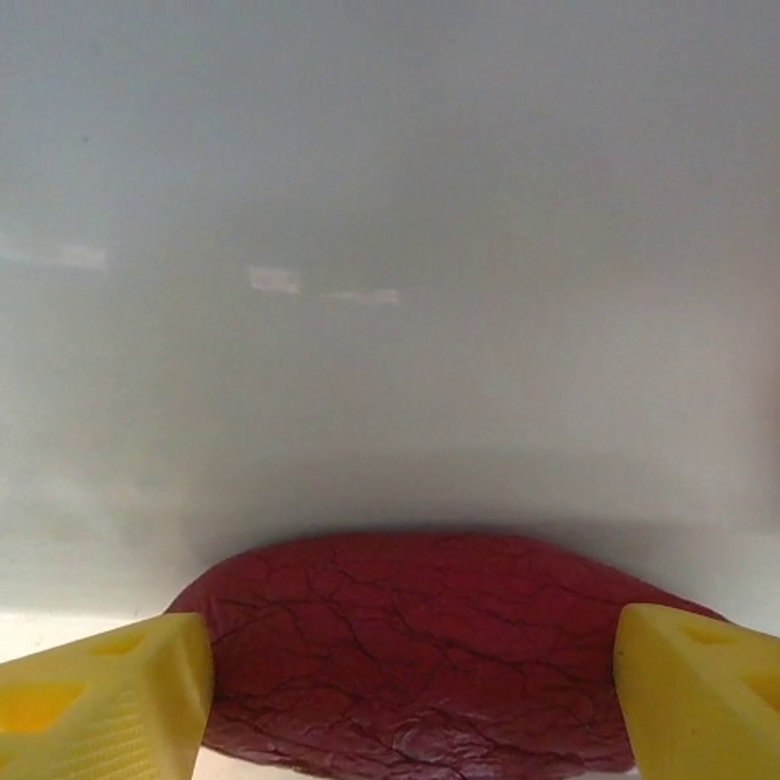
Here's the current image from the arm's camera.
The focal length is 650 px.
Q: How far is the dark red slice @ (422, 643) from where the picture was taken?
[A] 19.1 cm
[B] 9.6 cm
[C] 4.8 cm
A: B
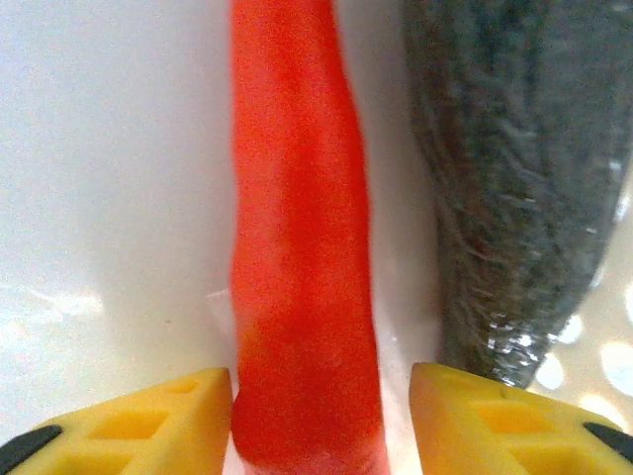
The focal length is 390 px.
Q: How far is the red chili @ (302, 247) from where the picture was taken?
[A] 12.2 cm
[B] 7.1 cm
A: B
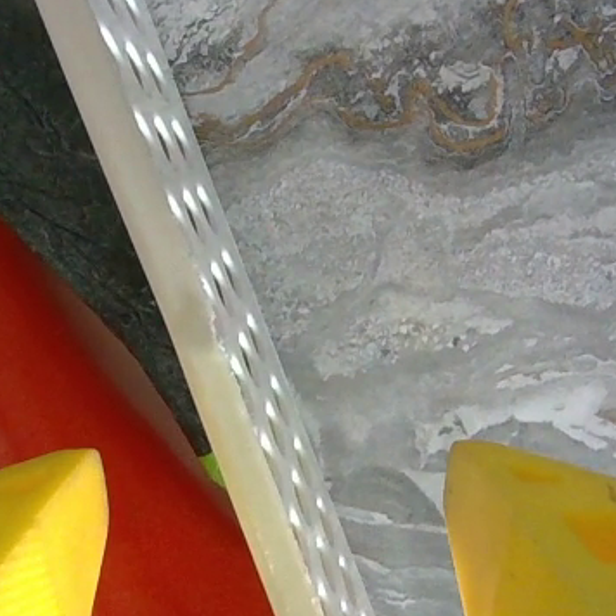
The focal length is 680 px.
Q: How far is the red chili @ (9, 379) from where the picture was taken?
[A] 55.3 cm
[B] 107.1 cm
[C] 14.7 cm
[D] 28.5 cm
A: C
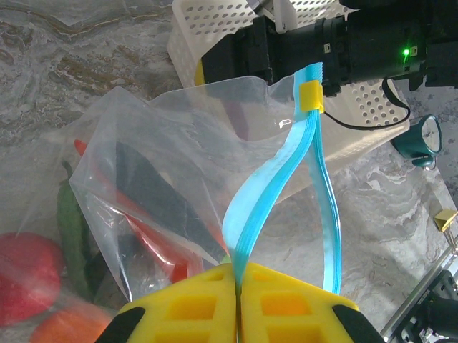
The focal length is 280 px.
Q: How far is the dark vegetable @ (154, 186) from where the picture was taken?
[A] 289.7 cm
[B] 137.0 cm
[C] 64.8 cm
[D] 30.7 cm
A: D
